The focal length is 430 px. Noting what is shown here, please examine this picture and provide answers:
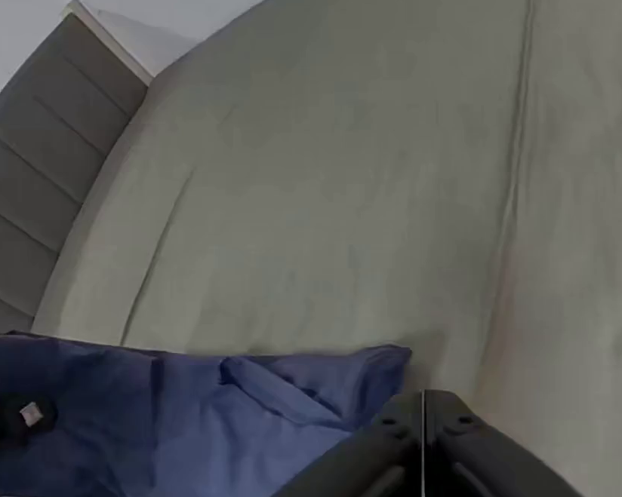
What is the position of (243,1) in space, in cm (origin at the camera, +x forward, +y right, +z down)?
(104.0, -21.4, -65.6)

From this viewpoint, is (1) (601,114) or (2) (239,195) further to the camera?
(2) (239,195)

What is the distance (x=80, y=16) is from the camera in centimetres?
109.3

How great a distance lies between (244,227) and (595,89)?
388 millimetres

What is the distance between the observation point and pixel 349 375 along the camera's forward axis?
0.296 metres

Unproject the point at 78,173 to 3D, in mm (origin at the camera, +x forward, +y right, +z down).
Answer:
(1045, -627, -182)

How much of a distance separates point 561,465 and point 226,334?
318mm

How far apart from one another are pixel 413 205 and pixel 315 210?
0.111 m

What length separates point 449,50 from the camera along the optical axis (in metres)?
0.434

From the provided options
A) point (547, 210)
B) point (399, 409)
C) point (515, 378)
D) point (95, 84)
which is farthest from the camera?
point (95, 84)

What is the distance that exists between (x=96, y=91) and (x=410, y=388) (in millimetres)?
1216

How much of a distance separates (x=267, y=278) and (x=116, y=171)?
2.342 ft

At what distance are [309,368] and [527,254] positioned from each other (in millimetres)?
183

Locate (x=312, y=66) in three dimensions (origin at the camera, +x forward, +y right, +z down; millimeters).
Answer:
(605, -6, -268)

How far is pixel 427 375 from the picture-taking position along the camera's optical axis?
0.896 ft

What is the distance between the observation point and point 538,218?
27.3 cm

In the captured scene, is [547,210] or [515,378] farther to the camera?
[547,210]

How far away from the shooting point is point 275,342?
0.375 m

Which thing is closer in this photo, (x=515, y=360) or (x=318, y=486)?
(x=318, y=486)

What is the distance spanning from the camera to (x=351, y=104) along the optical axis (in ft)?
1.602

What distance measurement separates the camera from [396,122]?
0.421 m

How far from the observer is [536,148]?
0.301 metres

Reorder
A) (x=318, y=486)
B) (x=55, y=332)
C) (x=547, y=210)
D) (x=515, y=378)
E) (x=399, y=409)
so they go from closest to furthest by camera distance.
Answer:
1. (x=318, y=486)
2. (x=399, y=409)
3. (x=515, y=378)
4. (x=547, y=210)
5. (x=55, y=332)
